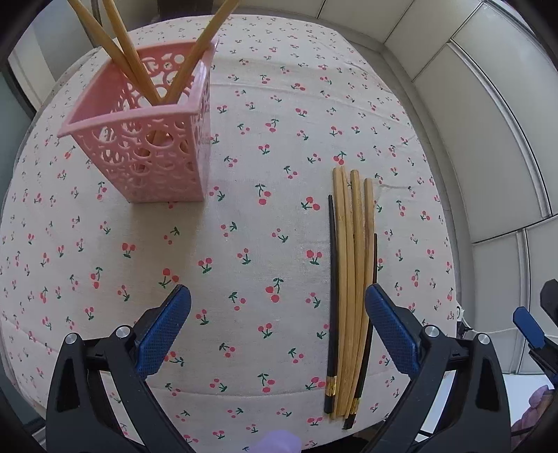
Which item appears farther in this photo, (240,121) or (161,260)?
(240,121)

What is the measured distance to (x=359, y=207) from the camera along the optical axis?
0.190 meters

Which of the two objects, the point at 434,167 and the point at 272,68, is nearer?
the point at 272,68

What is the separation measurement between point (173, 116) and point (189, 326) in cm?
13.9

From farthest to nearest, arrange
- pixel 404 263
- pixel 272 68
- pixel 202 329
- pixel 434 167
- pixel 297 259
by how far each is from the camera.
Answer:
pixel 434 167 > pixel 272 68 > pixel 404 263 > pixel 297 259 > pixel 202 329

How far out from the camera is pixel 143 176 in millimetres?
111

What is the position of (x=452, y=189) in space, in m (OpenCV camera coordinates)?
(0.632, -0.139, 0.587)

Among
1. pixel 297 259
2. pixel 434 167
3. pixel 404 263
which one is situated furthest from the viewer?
pixel 434 167

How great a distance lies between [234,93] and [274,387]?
0.939 feet

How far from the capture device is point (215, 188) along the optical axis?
170 millimetres

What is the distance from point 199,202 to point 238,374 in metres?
0.139

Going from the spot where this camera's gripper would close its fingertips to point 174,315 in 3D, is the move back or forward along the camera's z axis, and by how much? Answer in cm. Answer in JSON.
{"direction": "back", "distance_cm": 4.5}

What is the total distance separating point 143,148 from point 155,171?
0.082 feet

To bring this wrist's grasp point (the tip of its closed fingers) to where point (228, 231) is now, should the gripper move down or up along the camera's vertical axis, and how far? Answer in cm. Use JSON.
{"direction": "up", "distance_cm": 3.2}

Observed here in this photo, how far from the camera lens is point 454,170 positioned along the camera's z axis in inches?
21.84

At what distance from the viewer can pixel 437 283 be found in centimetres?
19.6

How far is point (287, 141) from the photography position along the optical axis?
0.645 ft

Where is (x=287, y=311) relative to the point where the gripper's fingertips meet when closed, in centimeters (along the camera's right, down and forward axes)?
(0.7, 3.0, 2.6)

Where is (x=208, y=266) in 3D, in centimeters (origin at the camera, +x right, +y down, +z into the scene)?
(-5.3, 2.9, 15.3)

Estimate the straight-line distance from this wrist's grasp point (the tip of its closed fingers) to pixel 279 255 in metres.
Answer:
0.039

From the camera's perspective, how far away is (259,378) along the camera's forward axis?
5.43 inches

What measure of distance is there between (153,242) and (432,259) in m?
0.284

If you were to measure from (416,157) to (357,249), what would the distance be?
0.179 metres

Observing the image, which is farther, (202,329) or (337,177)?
(337,177)

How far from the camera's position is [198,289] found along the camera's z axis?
0.147 metres

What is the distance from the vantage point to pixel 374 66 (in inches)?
30.32

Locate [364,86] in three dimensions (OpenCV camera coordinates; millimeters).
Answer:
(130, -215, 258)
